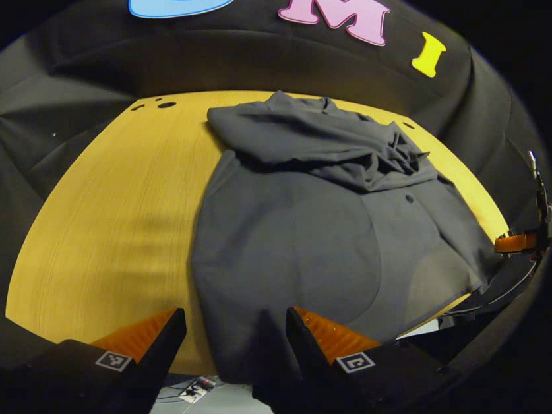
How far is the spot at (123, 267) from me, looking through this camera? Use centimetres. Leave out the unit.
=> 15.9
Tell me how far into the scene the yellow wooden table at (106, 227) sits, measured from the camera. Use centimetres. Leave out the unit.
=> 18.6
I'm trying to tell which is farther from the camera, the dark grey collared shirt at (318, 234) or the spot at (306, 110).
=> spot at (306, 110)
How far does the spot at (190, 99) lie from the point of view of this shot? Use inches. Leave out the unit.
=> 19.6
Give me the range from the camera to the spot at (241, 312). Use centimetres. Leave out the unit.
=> 15.2
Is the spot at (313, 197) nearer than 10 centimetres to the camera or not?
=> no
